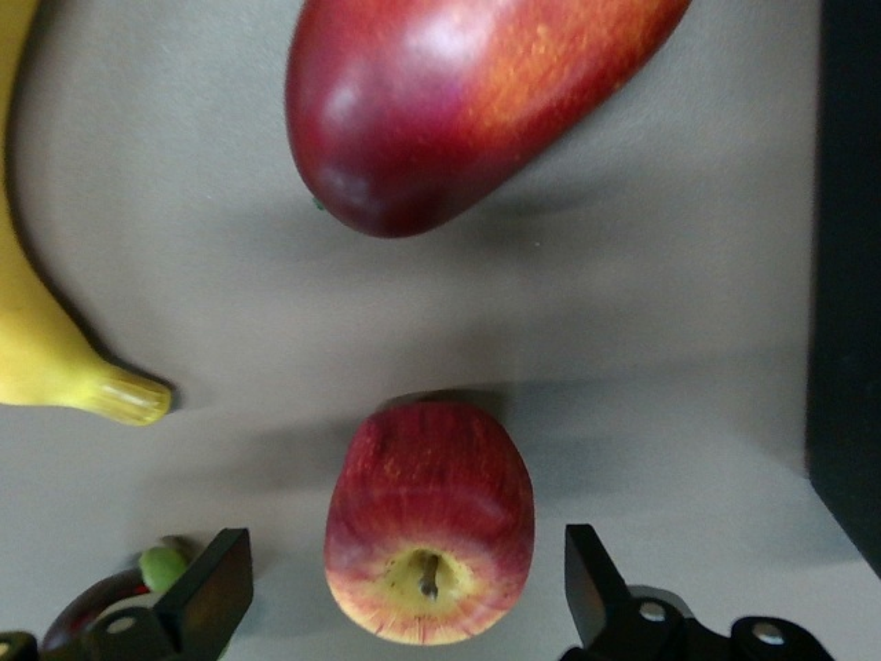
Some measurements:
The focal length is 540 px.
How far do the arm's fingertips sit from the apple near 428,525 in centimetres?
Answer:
1.6 cm
